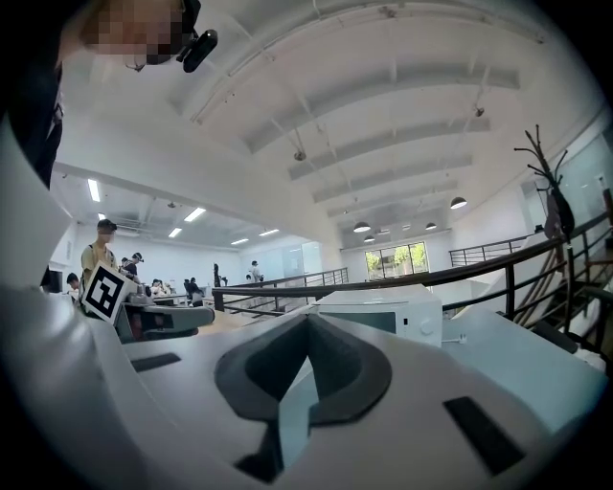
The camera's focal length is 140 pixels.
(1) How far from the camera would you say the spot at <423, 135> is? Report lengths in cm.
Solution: Its depth is about 227 centimeters.
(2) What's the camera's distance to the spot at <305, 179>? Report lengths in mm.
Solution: Approximately 3950 millimeters.
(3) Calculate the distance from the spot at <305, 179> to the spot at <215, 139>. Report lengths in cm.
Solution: Just about 252 centimeters.
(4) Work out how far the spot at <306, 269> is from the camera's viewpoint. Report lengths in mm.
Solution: Estimated at 5227 millimeters.
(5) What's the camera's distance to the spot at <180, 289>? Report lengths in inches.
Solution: 147 inches or so.
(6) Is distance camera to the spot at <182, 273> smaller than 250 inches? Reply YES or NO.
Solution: YES
